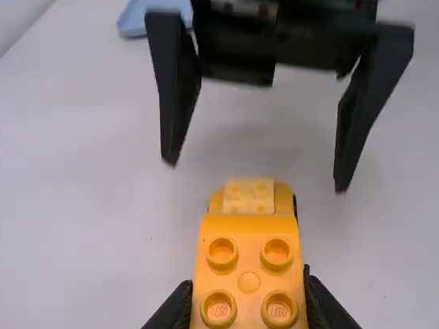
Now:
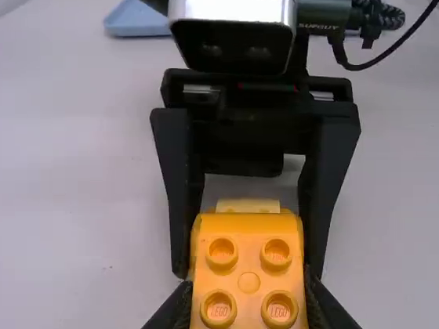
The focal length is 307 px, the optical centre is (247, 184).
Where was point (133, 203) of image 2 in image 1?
[163, 188]
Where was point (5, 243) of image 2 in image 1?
[73, 227]
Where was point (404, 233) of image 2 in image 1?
[385, 195]
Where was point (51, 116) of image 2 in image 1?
[87, 120]
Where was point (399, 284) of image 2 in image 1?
[377, 237]
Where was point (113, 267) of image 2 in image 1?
[153, 239]
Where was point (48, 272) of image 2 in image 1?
[107, 246]
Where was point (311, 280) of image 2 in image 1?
on the gripper
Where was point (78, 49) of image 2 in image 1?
[99, 54]
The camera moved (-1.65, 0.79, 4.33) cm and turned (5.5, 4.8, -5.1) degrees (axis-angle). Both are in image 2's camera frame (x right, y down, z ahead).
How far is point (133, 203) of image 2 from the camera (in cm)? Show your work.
Match in image 1: (163, 188)
Lens distortion: small
Without the rotation = (163, 188) rotated by (-5.5, -4.8, 5.1) degrees = (133, 209)
Parallax in y = 209 − 203 = 6 px, too small to triangulate
Depth by eye ≈ 20.6 cm
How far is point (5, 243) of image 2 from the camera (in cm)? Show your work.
Match in image 1: (73, 227)
Lens distortion: small
Without the rotation = (73, 227) rotated by (-5.5, -4.8, 5.1) degrees = (29, 243)
Parallax in x = 29 − 5 = 24 px
Pixels from centre = 29 − 247 = -218 px
Depth = (focal length × move right − pixels from centre × move ahead) / parallax = (307 × (-1.65) − (-218) × 4.33) / 24 = (-506.55 − (-943.94)) / 24 = 437.39 / 24 = 18.2 cm
